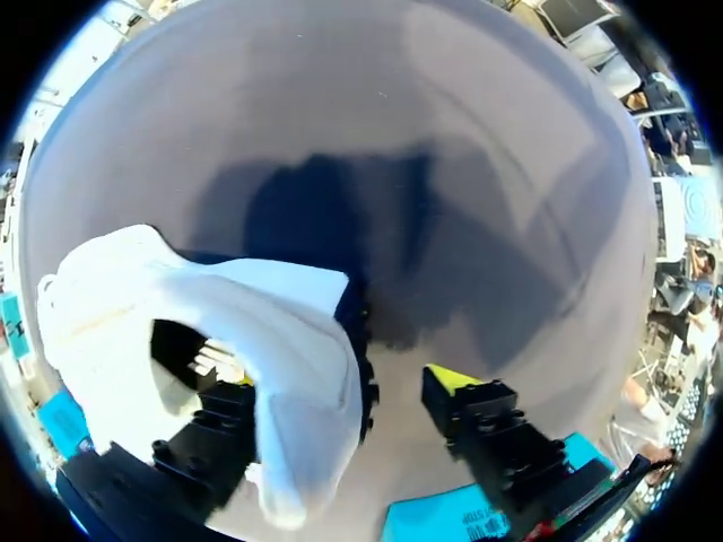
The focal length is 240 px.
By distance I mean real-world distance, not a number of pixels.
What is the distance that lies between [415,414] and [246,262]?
6.70 inches

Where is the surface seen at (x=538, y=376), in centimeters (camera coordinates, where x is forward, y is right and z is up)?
(17.7, 18.2, -10.2)

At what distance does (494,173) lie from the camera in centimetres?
14.1

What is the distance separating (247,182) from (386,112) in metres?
0.10

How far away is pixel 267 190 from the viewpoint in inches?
5.20

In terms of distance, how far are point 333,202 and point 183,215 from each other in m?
0.11

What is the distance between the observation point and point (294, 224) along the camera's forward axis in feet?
0.45

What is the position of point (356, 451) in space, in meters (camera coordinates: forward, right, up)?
(0.172, -0.003, -0.156)

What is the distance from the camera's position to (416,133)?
0.13 m

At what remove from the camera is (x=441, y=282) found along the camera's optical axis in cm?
15.0

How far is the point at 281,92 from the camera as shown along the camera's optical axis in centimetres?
12.0

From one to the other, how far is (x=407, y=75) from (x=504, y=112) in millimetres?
85

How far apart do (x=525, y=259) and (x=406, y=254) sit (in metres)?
0.10

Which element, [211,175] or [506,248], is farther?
[506,248]

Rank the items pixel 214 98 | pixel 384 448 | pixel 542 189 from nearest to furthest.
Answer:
pixel 214 98 < pixel 542 189 < pixel 384 448

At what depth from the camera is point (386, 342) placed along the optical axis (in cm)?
15.5

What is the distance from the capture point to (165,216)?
5.02 inches

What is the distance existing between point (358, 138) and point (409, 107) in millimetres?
44

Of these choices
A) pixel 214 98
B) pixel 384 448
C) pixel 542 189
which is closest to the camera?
pixel 214 98

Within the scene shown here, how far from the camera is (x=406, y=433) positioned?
17.2cm

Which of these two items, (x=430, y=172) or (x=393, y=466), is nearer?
(x=430, y=172)

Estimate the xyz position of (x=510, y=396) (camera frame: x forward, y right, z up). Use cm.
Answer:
(6.3, 5.2, -4.2)

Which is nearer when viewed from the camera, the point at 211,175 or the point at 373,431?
the point at 211,175
